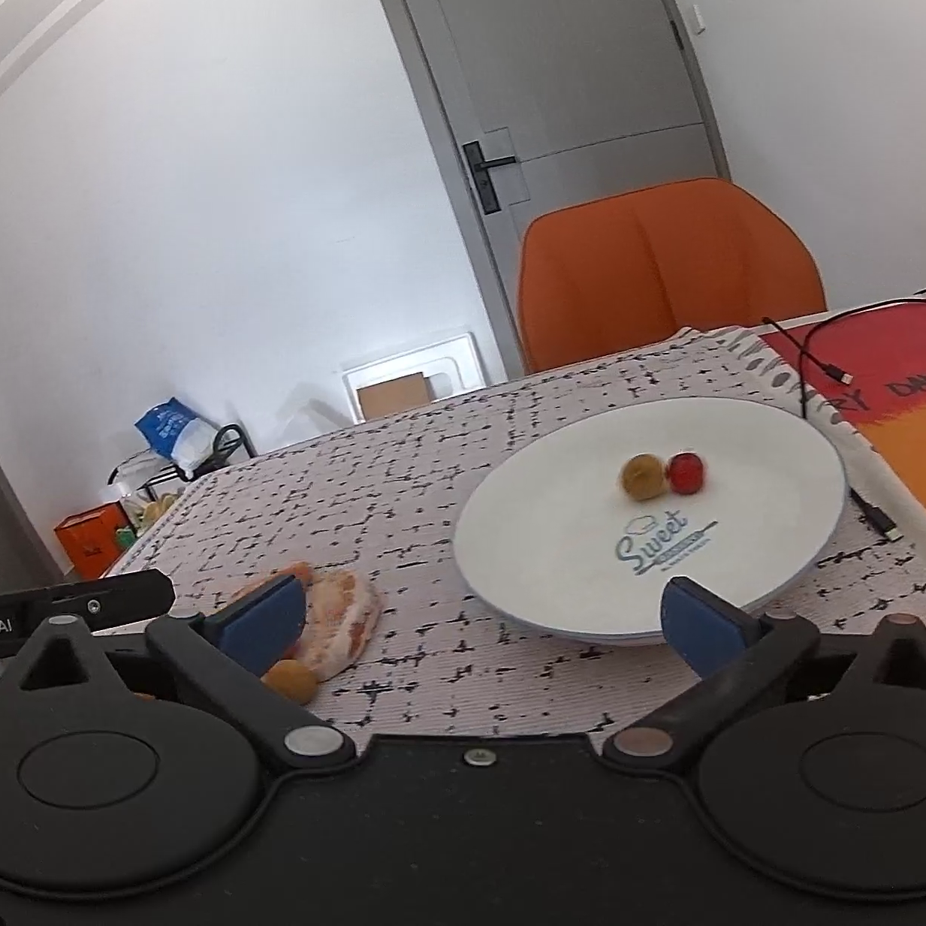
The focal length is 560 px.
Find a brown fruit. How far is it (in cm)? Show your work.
Position in the image: (641, 480)
Opposite edges: (620, 483), (665, 472)
Span in pixels = sqrt((665 - 620)**2 + (483 - 472)**2) = 46 px
True span ~ 2.7 cm
Depth = focal length * true span / span in pixels = 560 * 2.7 / 46 = 32.9 cm
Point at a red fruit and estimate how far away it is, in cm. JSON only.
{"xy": [687, 473], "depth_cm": 30.8}
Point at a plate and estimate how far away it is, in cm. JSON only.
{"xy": [553, 547], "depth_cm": 30.8}
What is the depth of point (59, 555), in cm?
222.9
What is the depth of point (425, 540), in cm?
36.8
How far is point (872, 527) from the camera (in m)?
0.23
